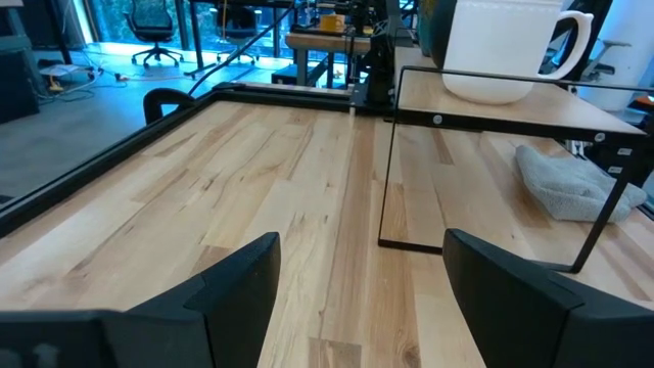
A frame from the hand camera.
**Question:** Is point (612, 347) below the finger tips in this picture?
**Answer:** Yes

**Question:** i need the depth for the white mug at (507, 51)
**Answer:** 28.5 cm

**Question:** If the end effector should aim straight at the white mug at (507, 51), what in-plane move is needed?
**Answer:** Right by 14.3 cm and up by 6.9 cm

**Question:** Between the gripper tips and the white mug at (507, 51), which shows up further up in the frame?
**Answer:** The white mug at (507, 51)

